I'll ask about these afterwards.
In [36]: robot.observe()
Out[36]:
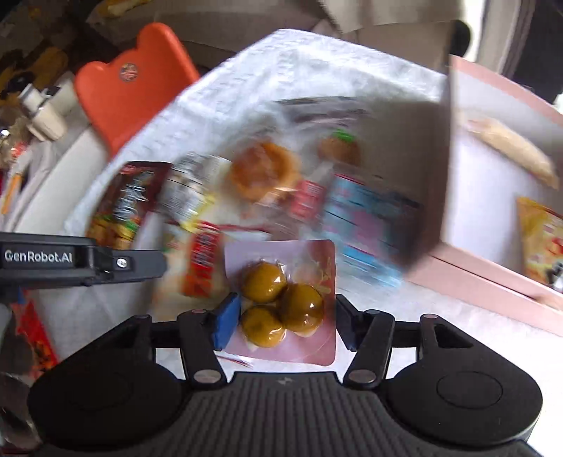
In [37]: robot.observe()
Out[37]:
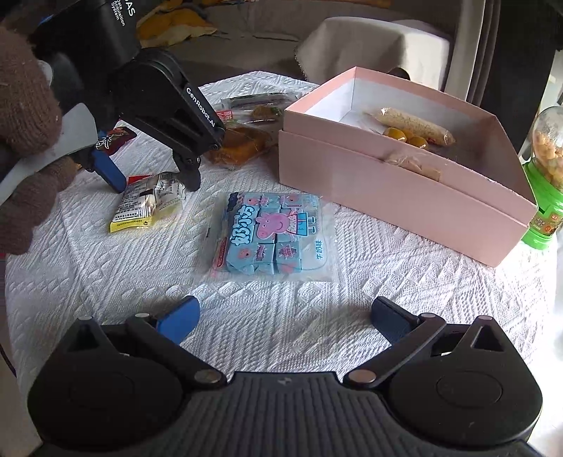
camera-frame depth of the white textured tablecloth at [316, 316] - 0.148 meters
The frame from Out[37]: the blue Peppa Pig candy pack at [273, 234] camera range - 0.168 meters
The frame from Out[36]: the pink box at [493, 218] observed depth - 0.169 meters
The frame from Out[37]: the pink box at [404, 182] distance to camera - 0.162 meters
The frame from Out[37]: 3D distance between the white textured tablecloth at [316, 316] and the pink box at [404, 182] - 0.105 meters
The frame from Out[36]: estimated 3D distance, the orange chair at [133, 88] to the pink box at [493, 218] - 0.764 meters
